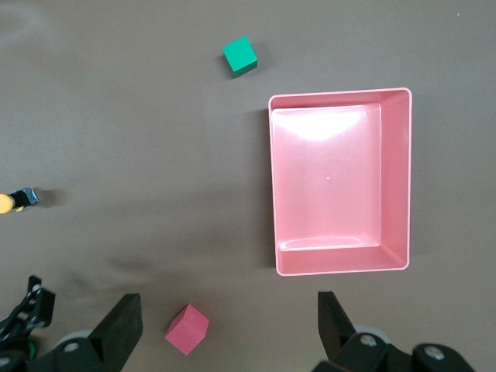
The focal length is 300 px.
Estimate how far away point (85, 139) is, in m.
0.62
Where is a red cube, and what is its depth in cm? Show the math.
Position in the image: (185, 330)
Endpoints: (174, 345), (201, 313)
Size in pixels = √((201 − 174)² + (345 − 313)²) = 42 px
Actual size ≈ 8.3 cm
Distance = focal length × actual size / size in pixels = 300 × 8.3 / 42 = 59.3 cm
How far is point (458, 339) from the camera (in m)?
0.67
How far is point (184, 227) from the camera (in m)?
0.64
